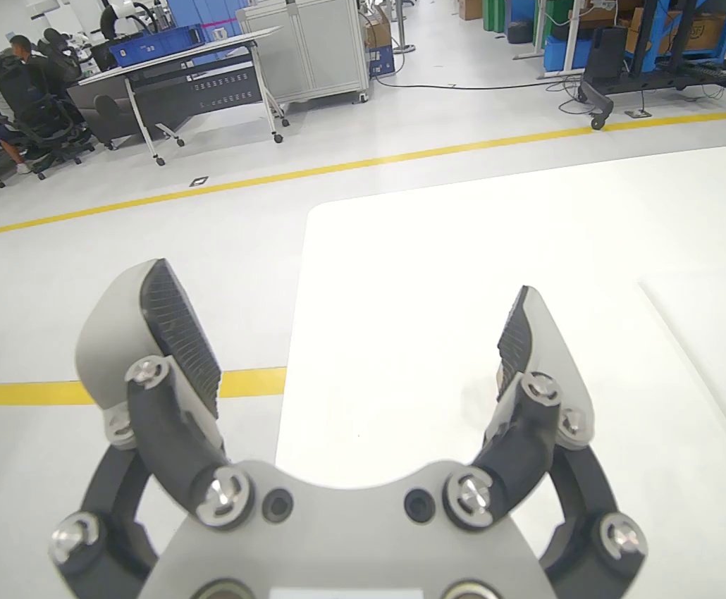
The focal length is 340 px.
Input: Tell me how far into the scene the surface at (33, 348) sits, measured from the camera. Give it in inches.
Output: About 57.7 in.
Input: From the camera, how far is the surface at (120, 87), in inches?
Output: That's 106.3 in.
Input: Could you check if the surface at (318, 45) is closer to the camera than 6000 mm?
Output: yes
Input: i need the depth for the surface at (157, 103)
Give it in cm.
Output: Approximately 252.7 cm.
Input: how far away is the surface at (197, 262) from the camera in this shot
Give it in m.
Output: About 1.678 m.
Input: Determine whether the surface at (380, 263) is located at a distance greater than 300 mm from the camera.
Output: yes
